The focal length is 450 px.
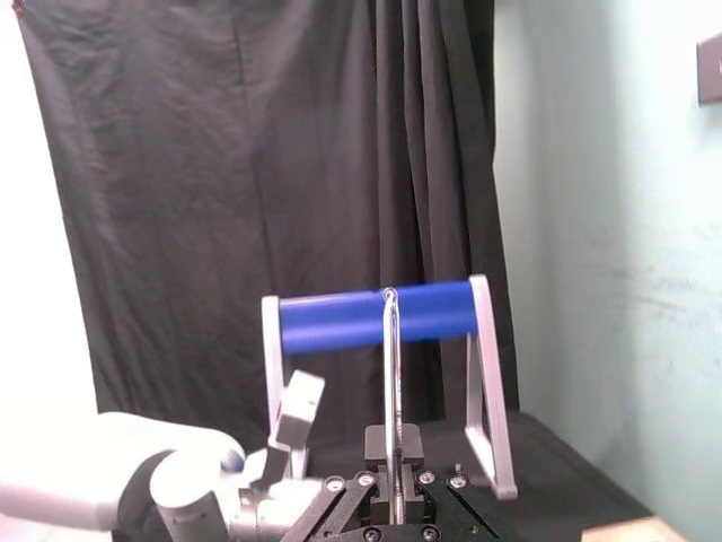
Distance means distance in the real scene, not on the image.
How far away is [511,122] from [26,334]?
1.606 m

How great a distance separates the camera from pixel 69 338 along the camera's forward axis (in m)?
1.432

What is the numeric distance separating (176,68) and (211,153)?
272 mm

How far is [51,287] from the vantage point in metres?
1.410

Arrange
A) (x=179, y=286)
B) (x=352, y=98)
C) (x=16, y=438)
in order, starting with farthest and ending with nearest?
(x=179, y=286) > (x=352, y=98) > (x=16, y=438)

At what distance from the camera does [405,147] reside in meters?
1.073

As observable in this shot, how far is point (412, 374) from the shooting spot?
111.2cm

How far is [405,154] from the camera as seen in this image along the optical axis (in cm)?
107.6

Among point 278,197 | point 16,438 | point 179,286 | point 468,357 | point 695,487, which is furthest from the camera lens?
point 179,286

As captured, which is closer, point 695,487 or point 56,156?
point 695,487

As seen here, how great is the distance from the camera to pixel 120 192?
4.524 ft

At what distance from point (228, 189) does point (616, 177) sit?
0.999 m

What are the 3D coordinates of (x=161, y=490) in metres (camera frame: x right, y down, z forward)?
(-0.171, 0.179, 0.371)

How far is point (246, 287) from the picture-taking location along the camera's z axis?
1.332 m

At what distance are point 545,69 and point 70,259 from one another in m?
1.513

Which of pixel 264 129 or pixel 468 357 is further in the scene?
pixel 264 129

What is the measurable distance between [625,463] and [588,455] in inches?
5.85

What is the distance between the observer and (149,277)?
1390mm

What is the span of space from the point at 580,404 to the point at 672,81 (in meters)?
0.755

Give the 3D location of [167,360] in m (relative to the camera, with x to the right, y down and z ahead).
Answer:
(-0.632, 0.264, 1.414)

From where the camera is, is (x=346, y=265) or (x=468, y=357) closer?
(x=468, y=357)

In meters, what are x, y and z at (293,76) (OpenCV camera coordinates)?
(-0.197, -0.556, 1.218)

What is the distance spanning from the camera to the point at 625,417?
0.949 metres
